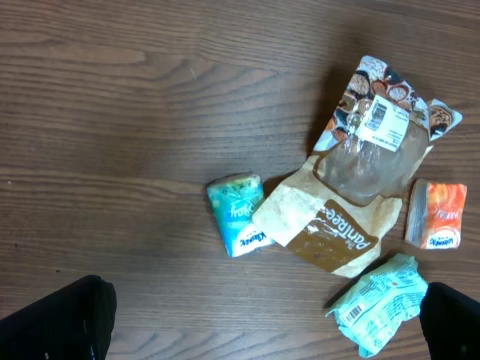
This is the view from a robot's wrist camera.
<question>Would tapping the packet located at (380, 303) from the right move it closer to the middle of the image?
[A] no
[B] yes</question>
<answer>B</answer>
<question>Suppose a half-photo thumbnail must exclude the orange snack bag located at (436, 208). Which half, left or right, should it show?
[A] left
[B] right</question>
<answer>A</answer>
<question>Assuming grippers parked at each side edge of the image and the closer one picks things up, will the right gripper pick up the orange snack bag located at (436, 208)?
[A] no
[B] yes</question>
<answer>B</answer>
